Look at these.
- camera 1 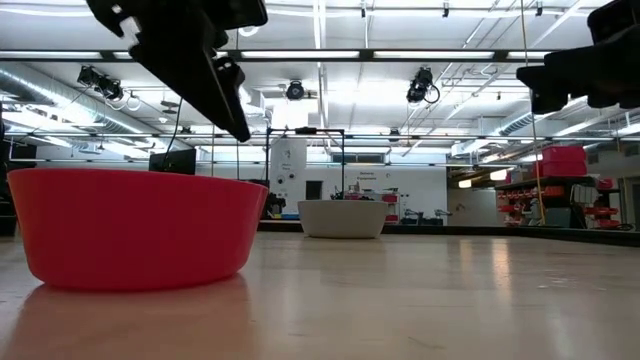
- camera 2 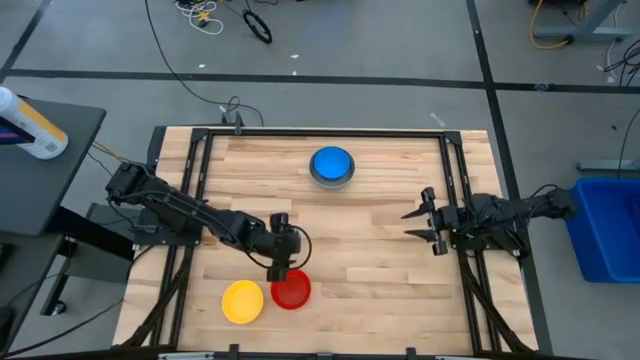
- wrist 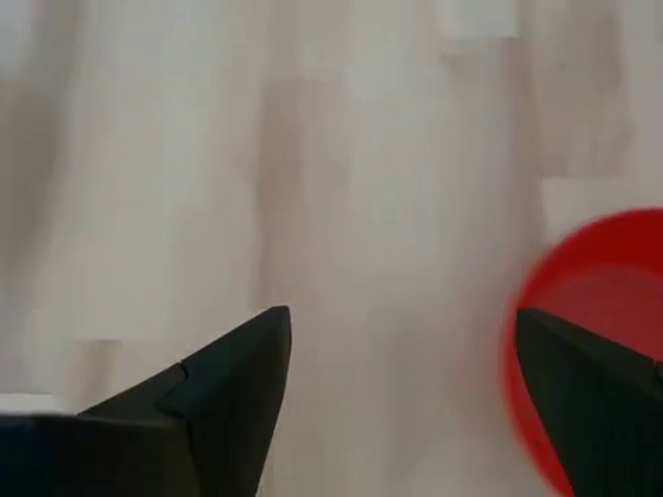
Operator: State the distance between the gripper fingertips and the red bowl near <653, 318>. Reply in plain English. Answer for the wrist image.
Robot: 15.3 centimetres, roughly.
